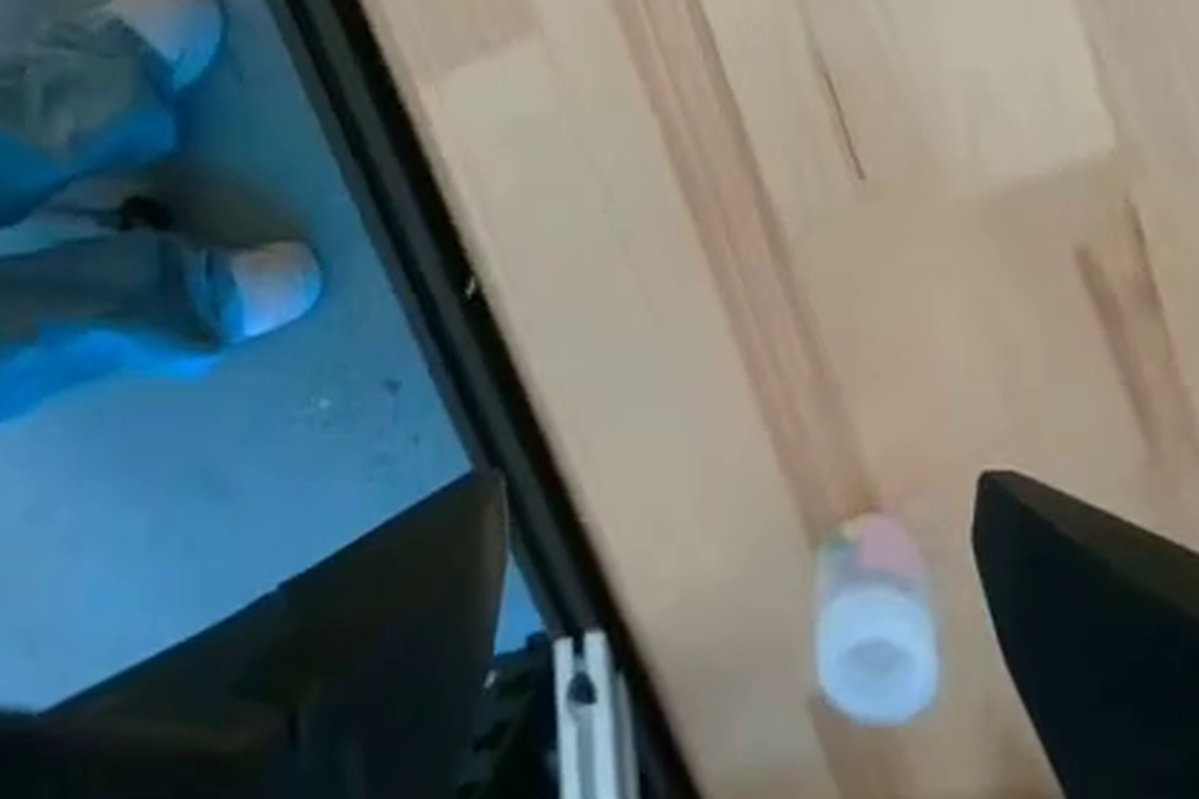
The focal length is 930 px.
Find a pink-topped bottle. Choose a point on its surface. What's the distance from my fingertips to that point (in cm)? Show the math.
Where the fingertips would meet: pixel (756, 503), depth ≈ 10.9 cm
Pink-topped bottle: pixel (872, 623), depth ≈ 24.3 cm
Ahead = object depth - fingertip depth = 24.3 - 10.9 = 13.4 cm
Right of the fingertips ≈ 4.4 cm
Down from the fingertips ≈ 5.5 cm
Total distance = √(ahead² + right² + down²) = √(13.4² + 4.4² + 5.5²) = 15.1 cm
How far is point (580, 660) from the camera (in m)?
0.322
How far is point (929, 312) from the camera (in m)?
0.274
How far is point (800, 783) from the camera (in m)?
0.328
